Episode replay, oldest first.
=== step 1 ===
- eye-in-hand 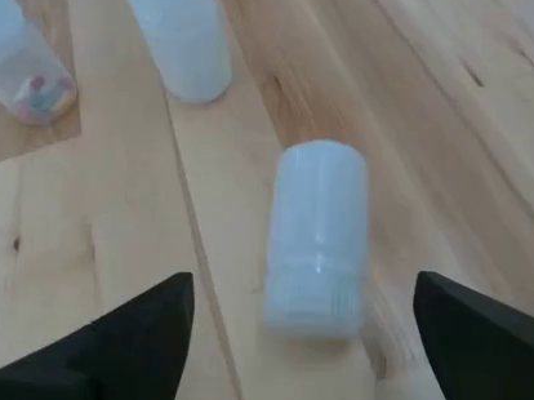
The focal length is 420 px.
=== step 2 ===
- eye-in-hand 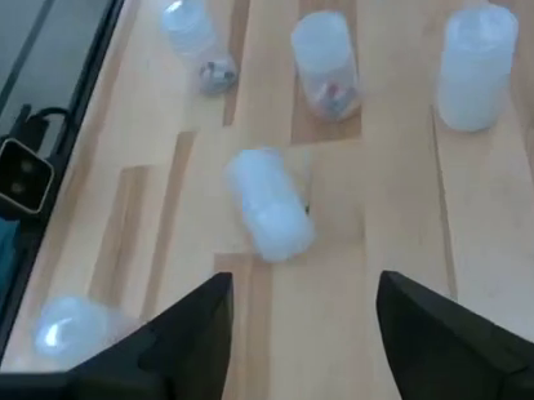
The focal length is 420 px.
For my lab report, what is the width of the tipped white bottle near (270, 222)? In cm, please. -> About 3.3 centimetres across.
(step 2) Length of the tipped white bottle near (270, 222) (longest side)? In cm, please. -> It measures roughly 6.7 centimetres.
